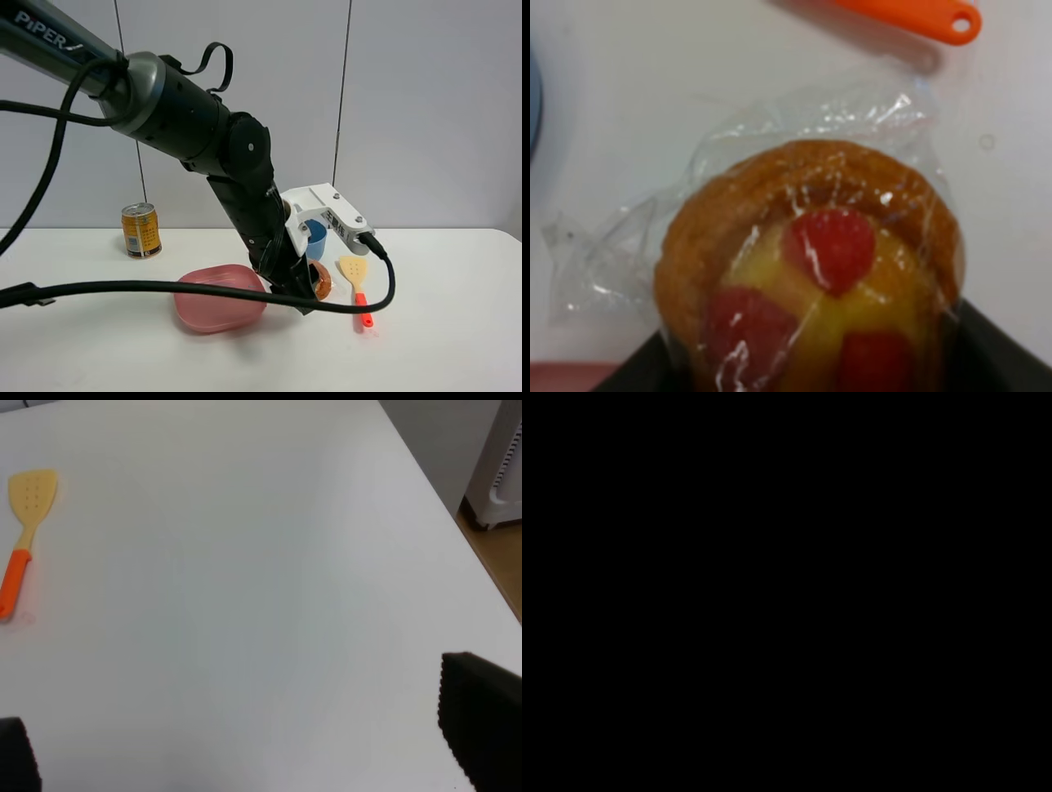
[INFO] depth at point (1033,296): 15.5 centimeters
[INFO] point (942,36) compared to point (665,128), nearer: point (942,36)
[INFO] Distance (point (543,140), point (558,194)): 2.2 centimeters
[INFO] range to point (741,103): 17.7 centimeters
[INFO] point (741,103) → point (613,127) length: 5.0 centimeters
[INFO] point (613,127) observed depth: 18.5 centimeters
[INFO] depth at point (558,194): 18.8 centimeters
